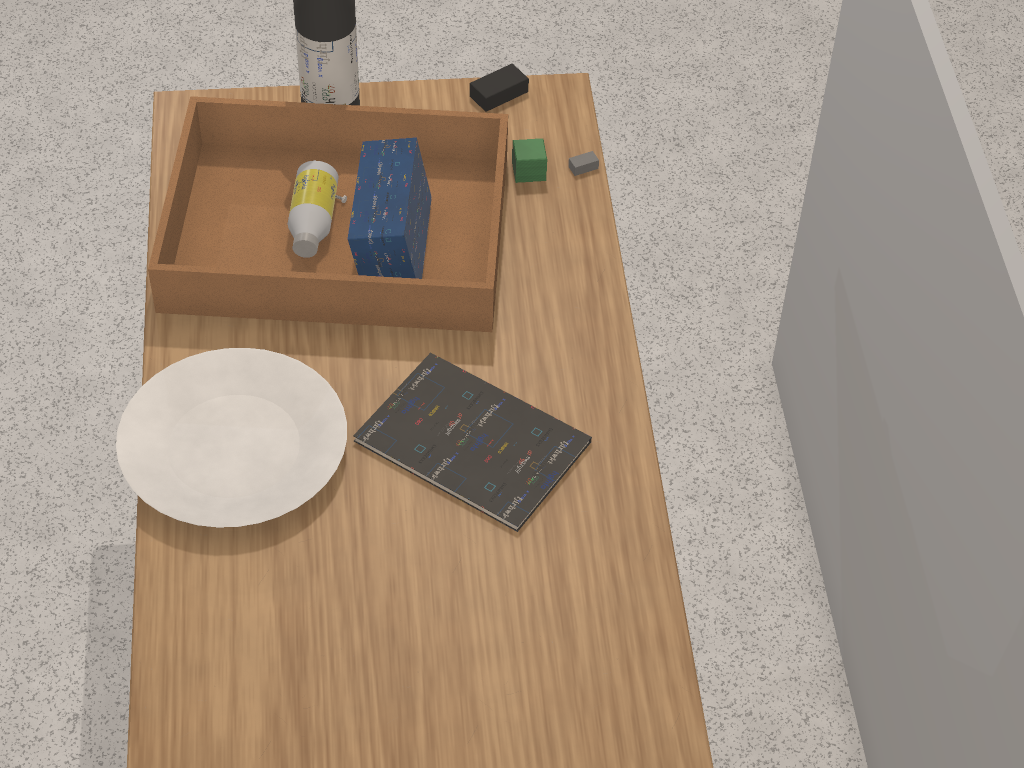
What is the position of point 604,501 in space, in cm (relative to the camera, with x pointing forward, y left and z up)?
(211.2, -10.2, -12.9)

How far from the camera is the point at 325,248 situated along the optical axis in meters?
2.346

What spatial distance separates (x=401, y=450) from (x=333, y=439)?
0.076 meters

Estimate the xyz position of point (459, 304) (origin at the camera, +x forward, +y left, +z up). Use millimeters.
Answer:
(2234, 61, 92)

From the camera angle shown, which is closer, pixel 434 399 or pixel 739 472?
pixel 434 399

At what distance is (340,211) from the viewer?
2.388 meters

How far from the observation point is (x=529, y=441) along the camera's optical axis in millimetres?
2150

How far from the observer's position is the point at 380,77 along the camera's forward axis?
351.9 centimetres

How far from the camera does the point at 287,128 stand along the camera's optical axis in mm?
2431

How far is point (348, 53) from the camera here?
7.875 feet

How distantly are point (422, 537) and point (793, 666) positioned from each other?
853 millimetres

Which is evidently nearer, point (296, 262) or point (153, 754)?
point (153, 754)

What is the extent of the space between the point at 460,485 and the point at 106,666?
0.834 metres

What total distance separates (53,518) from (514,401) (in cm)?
97.9

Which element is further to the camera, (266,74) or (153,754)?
(266,74)

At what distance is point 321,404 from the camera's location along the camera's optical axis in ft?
7.117

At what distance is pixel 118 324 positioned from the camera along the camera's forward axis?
10.217 feet
